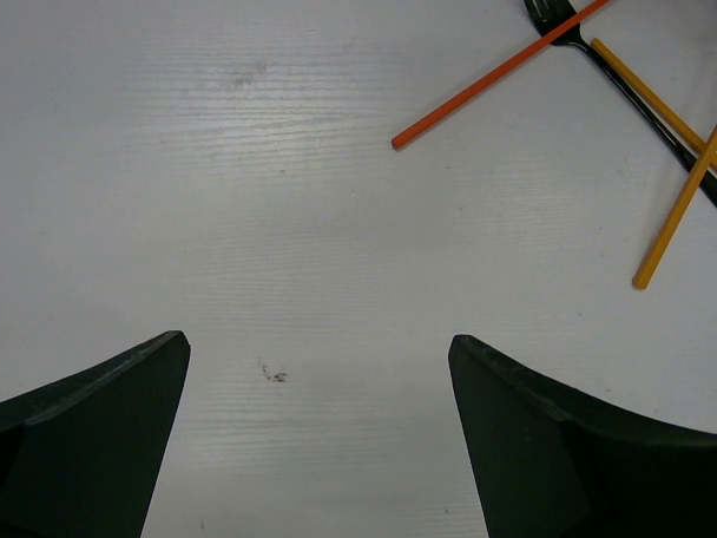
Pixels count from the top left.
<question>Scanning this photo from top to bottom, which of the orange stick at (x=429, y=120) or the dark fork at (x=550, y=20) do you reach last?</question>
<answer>the orange stick</answer>
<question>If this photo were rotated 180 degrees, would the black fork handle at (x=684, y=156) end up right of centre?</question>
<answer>no</answer>
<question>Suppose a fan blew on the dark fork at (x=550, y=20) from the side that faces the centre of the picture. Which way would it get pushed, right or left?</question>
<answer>right</answer>
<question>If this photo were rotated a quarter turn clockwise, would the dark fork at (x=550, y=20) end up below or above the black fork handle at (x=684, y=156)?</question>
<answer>above</answer>
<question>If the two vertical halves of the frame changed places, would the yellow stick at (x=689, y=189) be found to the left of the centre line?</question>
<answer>yes</answer>
